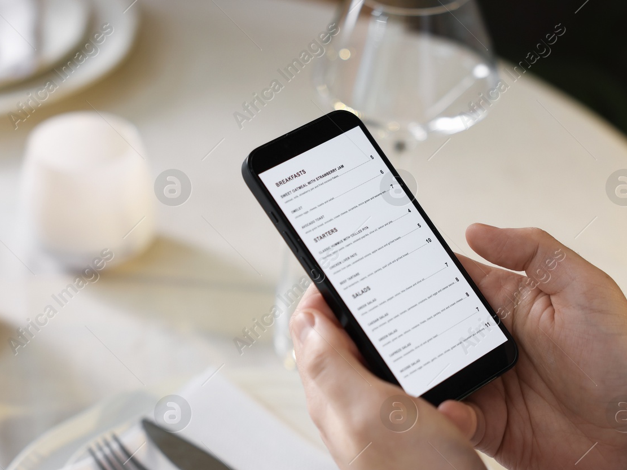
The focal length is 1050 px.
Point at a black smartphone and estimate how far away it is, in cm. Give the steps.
Location: (377, 260)
Opposite edges: (283, 135), (478, 387)
Apparent span = sqrt((478 - 283)^2 + (387 - 135)^2) = 319 px
True span ≈ 14.0 cm
Distance = focal length * true span / apparent span = 1050 * 14.0 / 319 = 46.1 cm
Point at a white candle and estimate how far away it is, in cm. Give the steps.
Location: (87, 187)
Opposite edges: (71, 113), (100, 250)
Apparent span = sqrt((100 - 71)^2 + (250 - 113)^2) = 140 px
True span ≈ 7.8 cm
Distance = focal length * true span / apparent span = 1050 * 7.8 / 140 = 58.5 cm
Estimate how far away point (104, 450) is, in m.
0.484
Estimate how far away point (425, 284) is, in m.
0.467
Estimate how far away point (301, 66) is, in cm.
76.5
